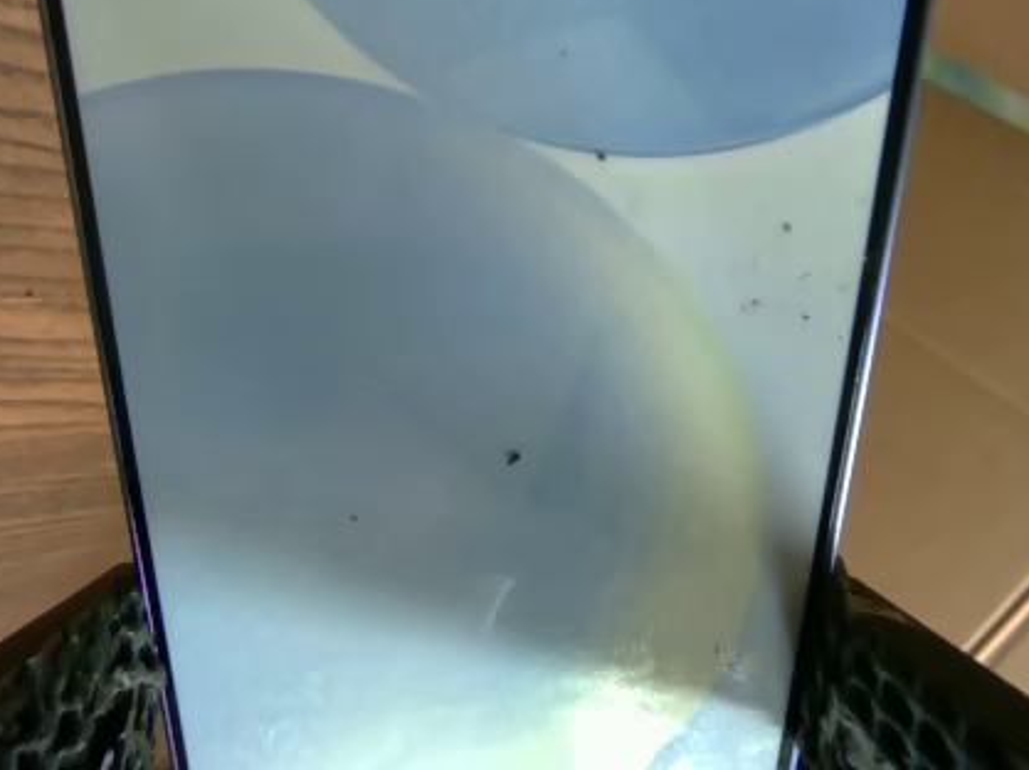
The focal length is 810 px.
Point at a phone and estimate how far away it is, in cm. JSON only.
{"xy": [487, 117], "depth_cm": 6.9}
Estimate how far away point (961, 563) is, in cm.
75.2
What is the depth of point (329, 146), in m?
0.07
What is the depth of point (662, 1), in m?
0.07
